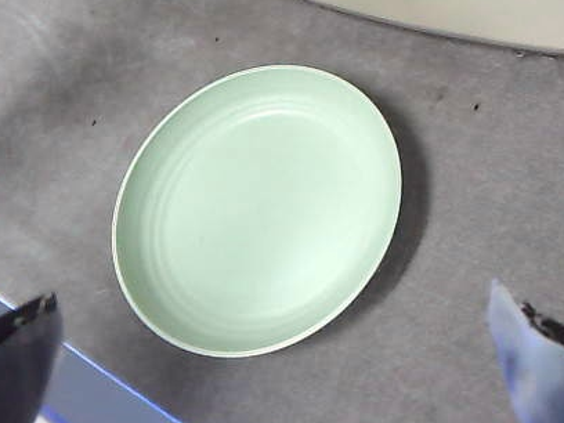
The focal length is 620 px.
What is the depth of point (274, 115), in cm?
42.4
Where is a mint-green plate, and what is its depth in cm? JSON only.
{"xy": [257, 209], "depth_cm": 40.8}
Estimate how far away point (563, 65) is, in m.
0.379
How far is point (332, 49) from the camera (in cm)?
44.8
